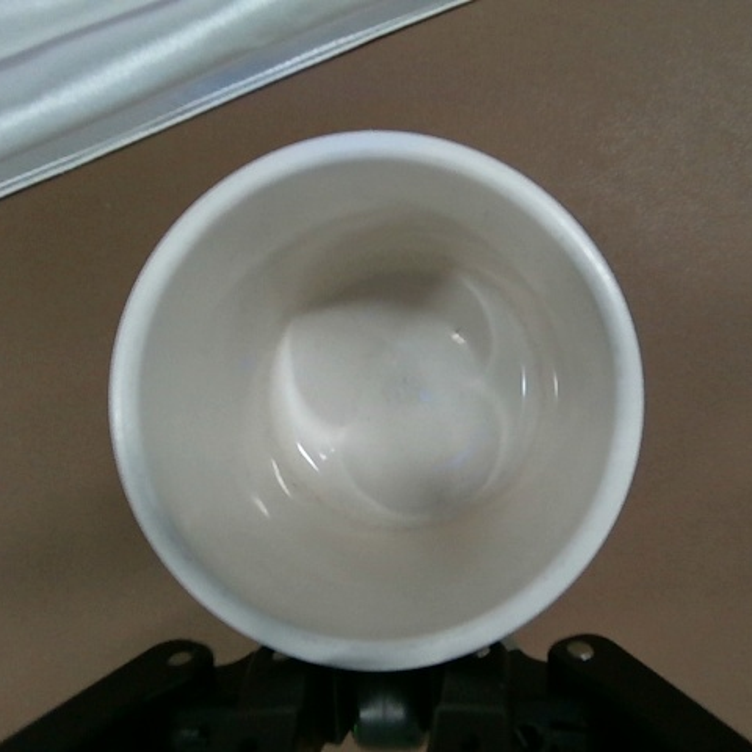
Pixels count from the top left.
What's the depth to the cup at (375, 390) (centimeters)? It's roughly 17.6 centimeters from the lens.
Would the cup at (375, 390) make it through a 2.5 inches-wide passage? No
